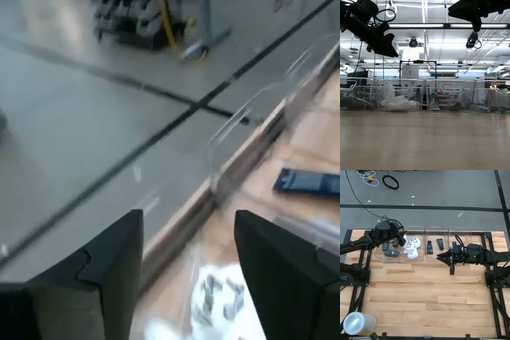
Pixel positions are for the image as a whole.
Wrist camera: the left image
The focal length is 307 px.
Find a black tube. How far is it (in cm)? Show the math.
Position in the image: (322, 184)
Endpoints: (320, 196), (323, 173)
Span in pixels = sqrt((323 - 320)^2 + (196 - 173)^2) = 23 px
Actual span: about 2.9 cm
Depth = focal length * actual span / span in pixels = 307 * 2.9 / 23 = 38.7 cm
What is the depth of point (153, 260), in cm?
33.1
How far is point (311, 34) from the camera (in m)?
2.584
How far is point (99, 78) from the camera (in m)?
2.660
